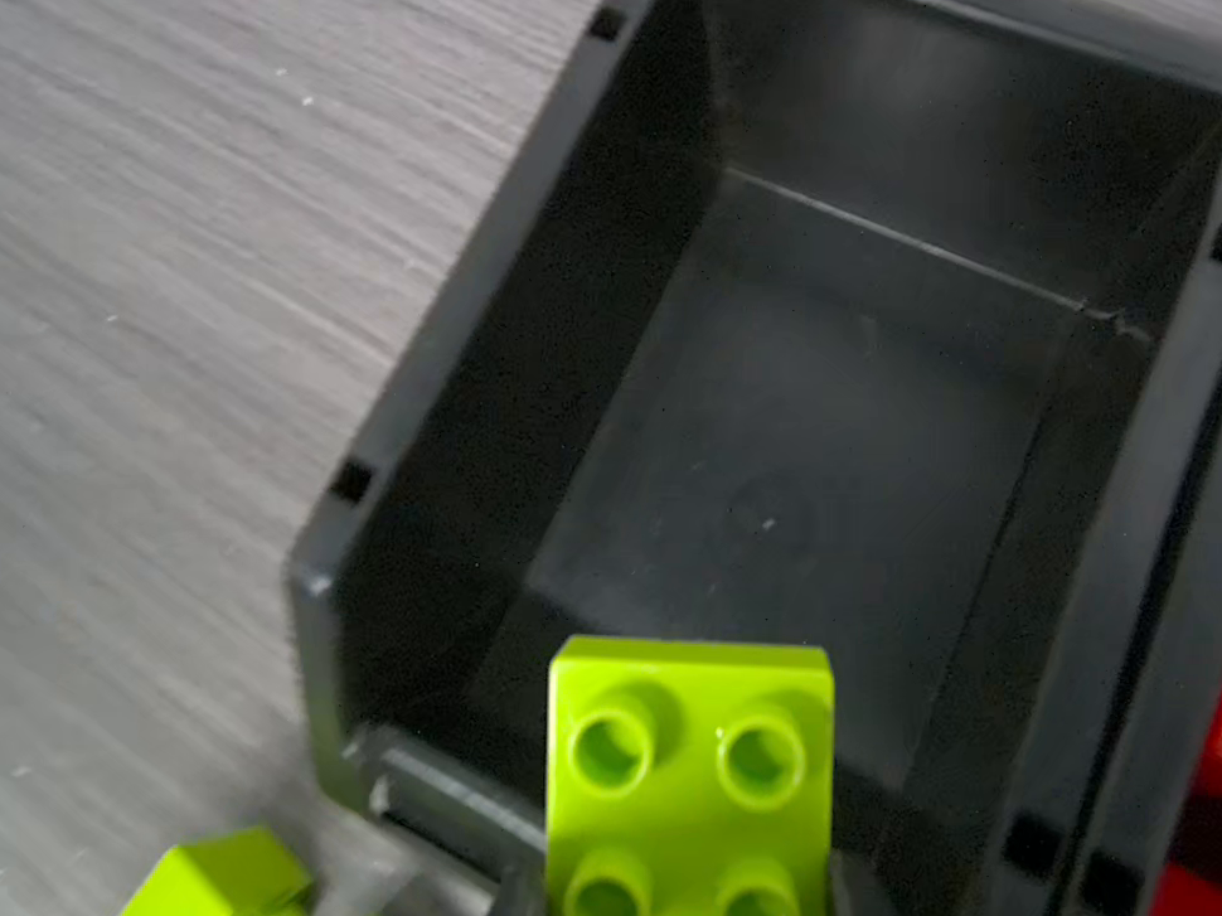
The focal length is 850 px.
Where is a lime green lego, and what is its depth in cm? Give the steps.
Pixel: (687, 730)
Edge pixels: (551, 902), (824, 904)
Size in the image = √((824 − 551)² + (904 − 902)²) = 273 px
Real size ≈ 2.8 cm
Depth = focal length × real size / size in the image = 850 × 2.8 / 273 = 8.7 cm
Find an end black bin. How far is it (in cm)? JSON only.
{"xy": [804, 377], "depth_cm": 21.3}
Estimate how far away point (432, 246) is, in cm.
24.6
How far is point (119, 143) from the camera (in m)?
0.274
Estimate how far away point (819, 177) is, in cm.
21.5
